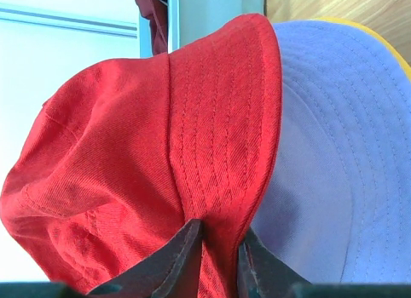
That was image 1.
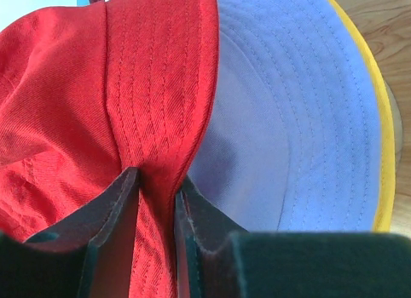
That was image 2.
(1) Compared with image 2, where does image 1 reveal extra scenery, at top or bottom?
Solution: top
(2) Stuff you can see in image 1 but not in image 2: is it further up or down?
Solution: up
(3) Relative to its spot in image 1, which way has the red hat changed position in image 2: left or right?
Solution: left
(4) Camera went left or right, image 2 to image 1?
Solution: left
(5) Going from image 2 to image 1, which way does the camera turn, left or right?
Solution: left
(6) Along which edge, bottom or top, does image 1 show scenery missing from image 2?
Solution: top
